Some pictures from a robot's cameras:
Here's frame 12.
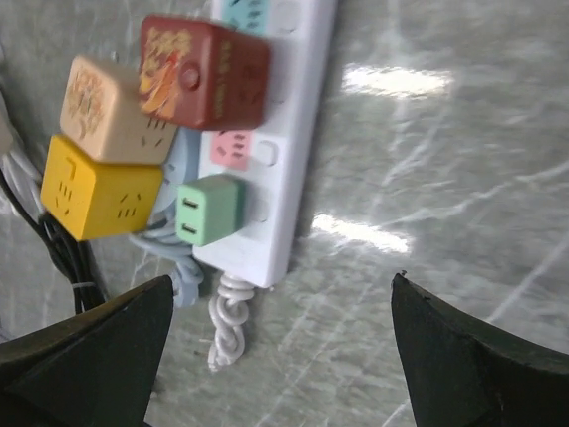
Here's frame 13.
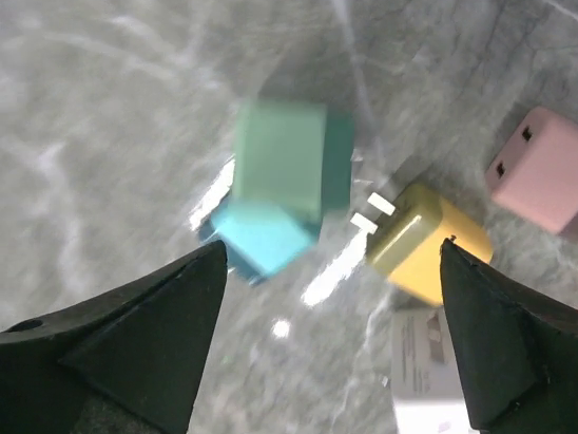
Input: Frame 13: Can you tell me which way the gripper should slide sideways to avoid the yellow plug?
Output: Left.
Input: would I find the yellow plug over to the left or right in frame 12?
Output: Left.
